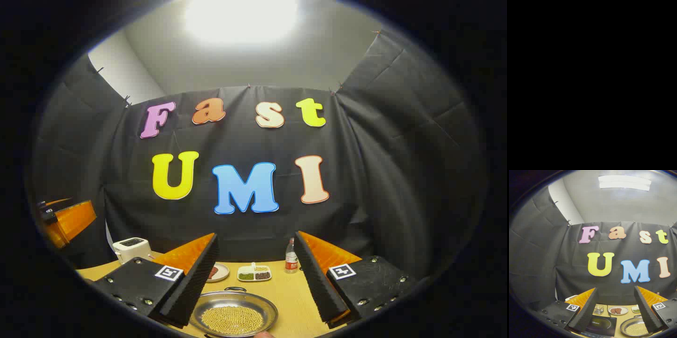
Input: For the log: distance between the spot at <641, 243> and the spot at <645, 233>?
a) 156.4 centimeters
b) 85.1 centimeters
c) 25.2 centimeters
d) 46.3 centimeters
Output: c
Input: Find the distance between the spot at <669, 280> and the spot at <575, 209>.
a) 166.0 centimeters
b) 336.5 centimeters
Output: b
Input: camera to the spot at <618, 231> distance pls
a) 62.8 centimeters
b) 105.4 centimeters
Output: b
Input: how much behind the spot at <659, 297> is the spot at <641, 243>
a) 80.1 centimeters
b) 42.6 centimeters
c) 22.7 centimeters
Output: a
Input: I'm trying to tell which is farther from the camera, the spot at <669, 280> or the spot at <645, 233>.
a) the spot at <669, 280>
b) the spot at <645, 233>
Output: b
